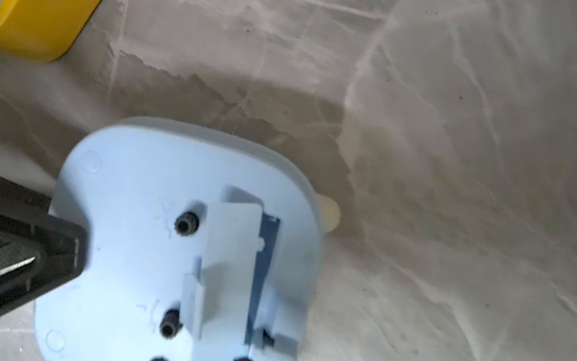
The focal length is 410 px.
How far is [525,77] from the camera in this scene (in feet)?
0.530

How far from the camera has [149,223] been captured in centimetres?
12.4

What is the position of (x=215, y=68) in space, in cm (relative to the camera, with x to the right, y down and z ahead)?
(-2.9, -4.2, 15.7)

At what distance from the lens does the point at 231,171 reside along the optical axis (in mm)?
123

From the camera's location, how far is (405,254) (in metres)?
0.167

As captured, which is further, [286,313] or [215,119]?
[215,119]

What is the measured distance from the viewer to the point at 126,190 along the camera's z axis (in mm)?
123

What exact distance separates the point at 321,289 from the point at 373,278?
0.019 meters

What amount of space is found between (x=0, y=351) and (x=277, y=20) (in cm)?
18.1

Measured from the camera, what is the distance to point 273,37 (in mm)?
157

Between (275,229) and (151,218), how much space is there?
0.039 metres

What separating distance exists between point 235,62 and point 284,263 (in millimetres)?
75

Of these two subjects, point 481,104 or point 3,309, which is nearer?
point 3,309

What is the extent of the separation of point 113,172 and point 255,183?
0.148ft

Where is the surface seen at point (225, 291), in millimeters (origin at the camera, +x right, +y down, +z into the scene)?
(-19, 30, 121)

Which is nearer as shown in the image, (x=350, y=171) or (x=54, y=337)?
(x=54, y=337)

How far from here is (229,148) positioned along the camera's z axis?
12.3cm

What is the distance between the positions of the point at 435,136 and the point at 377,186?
0.086 ft

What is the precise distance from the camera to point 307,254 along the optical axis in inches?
4.99

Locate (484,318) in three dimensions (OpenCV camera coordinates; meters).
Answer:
(0.067, 0.045, 0.170)

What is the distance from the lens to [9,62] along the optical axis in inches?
6.06
